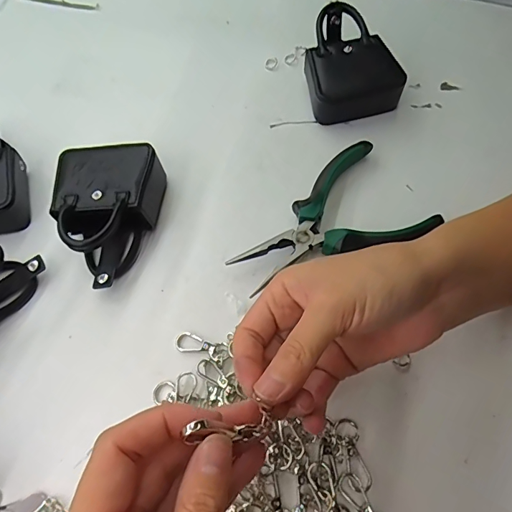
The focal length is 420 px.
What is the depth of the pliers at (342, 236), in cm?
31.9
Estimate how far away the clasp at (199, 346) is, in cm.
28.8
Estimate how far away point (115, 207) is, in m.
0.30
